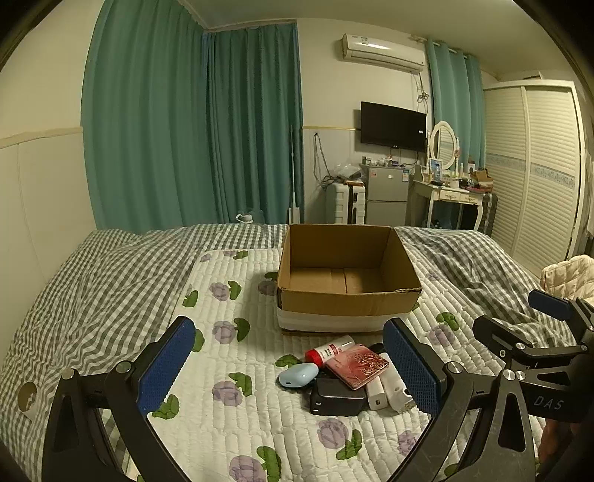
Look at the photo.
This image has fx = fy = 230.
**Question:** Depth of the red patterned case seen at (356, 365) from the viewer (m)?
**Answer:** ~0.28 m

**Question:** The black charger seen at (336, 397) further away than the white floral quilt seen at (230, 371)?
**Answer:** No

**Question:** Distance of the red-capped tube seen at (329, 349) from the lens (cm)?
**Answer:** ~32 cm

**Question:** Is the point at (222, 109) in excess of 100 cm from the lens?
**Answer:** Yes

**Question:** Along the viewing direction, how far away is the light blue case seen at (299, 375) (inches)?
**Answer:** ~11 in

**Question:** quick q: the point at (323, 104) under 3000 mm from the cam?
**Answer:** Yes

